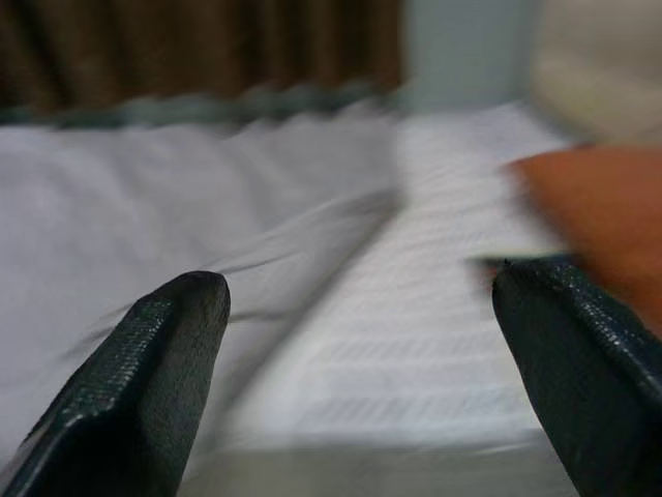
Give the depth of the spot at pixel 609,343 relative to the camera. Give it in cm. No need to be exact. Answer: 6 cm
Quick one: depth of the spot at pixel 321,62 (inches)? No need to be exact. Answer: 40 in
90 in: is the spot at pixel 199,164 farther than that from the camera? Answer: No
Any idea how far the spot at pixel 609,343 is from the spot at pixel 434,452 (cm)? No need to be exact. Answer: 42 cm
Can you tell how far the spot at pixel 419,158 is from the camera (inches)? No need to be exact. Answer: 37 in
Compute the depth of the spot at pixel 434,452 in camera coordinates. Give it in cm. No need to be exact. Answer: 43 cm
